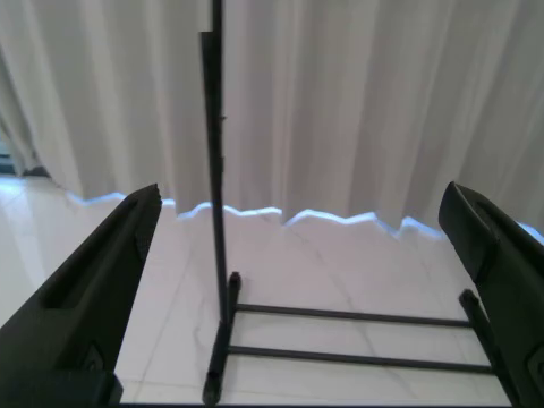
Query: Point x=427, y=329 — depth? (Unit: mm)
Result: 1027
Query: Point x=356, y=67 — depth? (Unit: mm)
Result: 1178
Query: Point x=252, y=135 — depth? (Unit: mm)
Result: 1318
